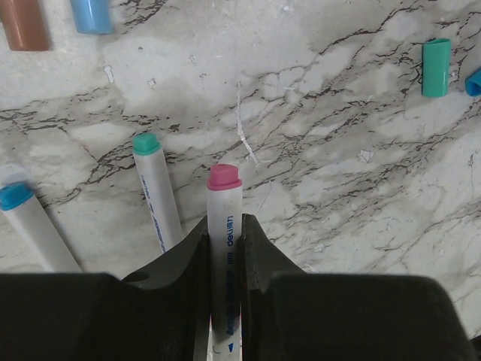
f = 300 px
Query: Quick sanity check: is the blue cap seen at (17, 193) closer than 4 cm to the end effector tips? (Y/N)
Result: N
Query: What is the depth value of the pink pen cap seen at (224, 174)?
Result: Looks like 10.0 cm.
